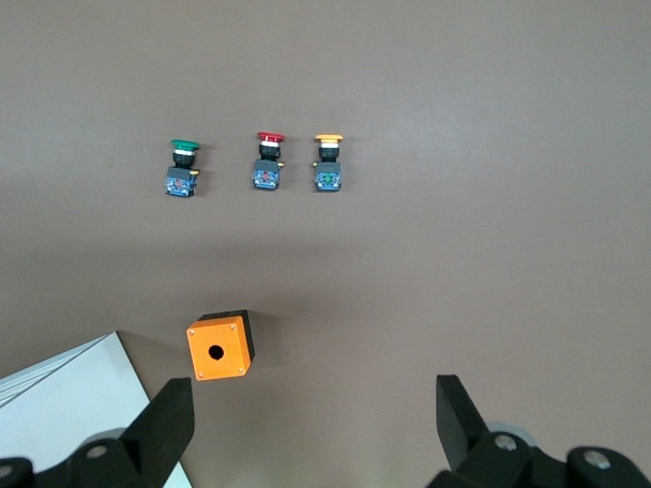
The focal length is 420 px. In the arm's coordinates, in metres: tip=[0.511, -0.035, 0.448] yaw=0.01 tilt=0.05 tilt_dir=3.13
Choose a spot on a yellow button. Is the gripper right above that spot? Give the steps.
Yellow button: pixel (329, 166)
Spot straight below the gripper: (348, 237)
Offset right in the image: about -0.024 m
Offset up in the image: about 0.104 m
Image right, in the arm's axes = (cos(yaw), sin(yaw)) = (cos(0.01), sin(0.01)) = (1.000, 0.010)
Image up, in the arm's axes = (-sin(yaw), cos(yaw)) = (-0.010, 1.000)
Move = offset right * image right + offset up * image up = -0.024 * (1.000, 0.010) + 0.104 * (-0.010, 1.000) = (-0.025, 0.104) m
New position = tip + move = (0.511, -0.035) + (-0.025, 0.104) = (0.486, 0.069) m
Length of the move = sqrt((-0.025)^2 + 0.104^2) = 0.107 m
Lined up (within 0.02 m)? 0.107 >= 0.02, so no
